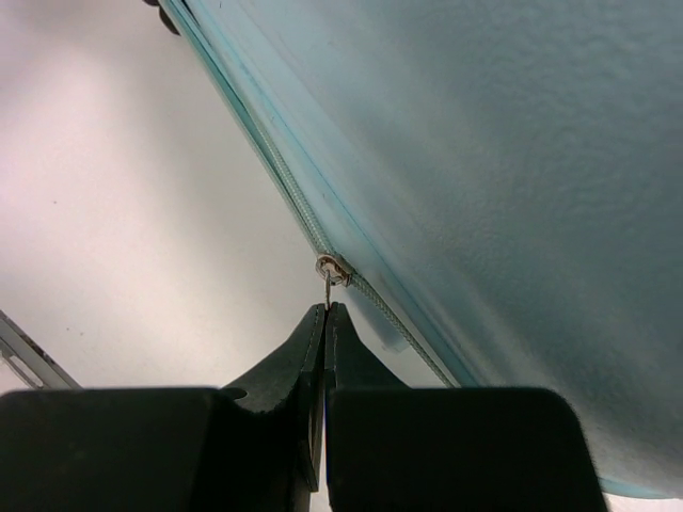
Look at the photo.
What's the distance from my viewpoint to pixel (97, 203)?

33.4 cm

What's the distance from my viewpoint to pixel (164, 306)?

29.4 cm

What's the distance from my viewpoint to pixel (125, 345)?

29.1 cm

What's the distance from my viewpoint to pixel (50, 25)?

41.9 cm

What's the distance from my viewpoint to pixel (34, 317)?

31.3 cm

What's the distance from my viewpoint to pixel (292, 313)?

27.4 cm

